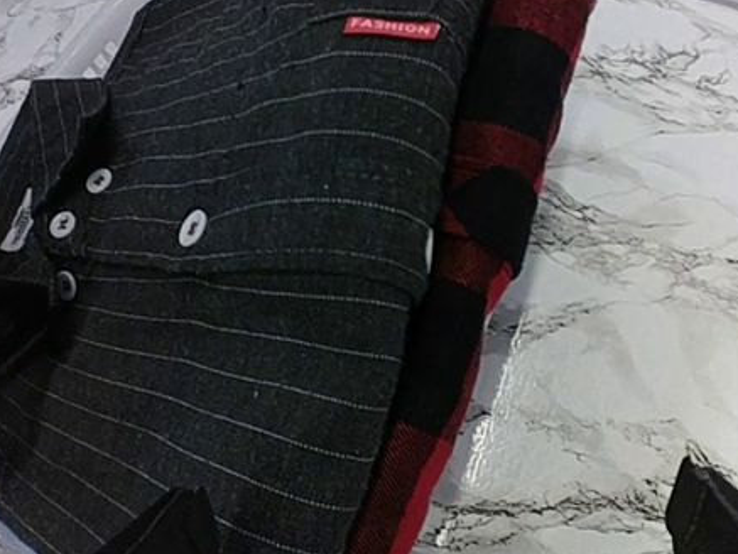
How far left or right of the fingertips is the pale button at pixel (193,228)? Left 2.6 inches.
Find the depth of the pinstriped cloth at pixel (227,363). ~5.5 inches.
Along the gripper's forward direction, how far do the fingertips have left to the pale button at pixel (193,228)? ~3.1 inches.
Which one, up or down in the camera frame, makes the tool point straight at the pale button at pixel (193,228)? Up.
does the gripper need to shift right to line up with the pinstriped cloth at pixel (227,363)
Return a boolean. False
